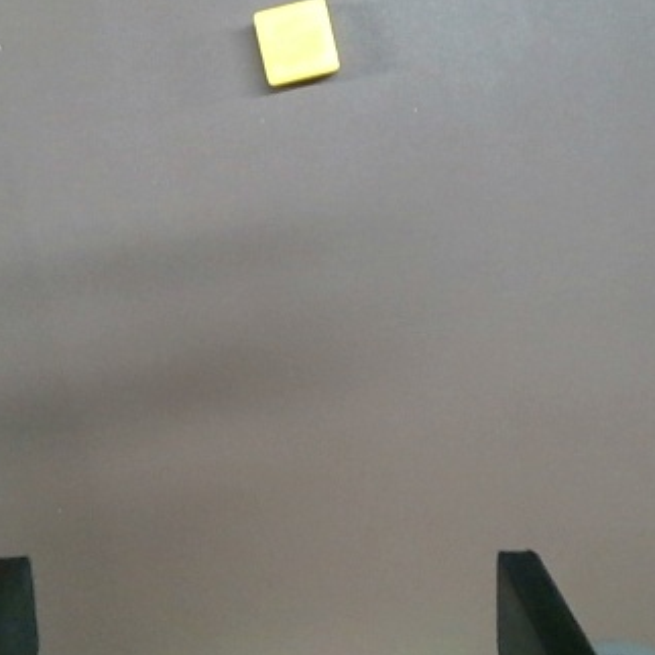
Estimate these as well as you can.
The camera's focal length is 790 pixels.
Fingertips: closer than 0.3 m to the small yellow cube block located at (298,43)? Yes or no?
no

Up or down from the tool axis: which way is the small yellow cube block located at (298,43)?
up

